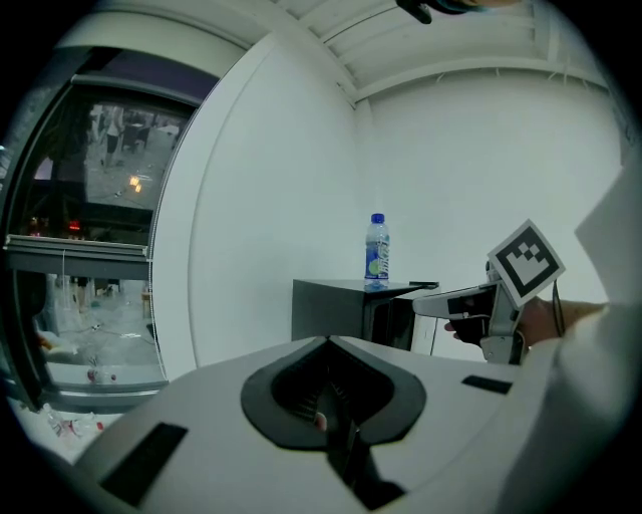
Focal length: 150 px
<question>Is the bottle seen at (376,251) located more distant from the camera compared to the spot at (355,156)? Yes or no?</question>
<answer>No</answer>
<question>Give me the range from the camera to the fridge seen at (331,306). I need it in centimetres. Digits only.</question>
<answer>35.8</answer>
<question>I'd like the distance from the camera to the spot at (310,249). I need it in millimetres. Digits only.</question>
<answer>666</answer>
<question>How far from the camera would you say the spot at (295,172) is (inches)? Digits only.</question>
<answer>23.9</answer>
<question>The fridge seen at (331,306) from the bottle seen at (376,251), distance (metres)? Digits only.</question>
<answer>0.188</answer>
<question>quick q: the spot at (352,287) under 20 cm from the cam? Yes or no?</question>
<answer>No</answer>
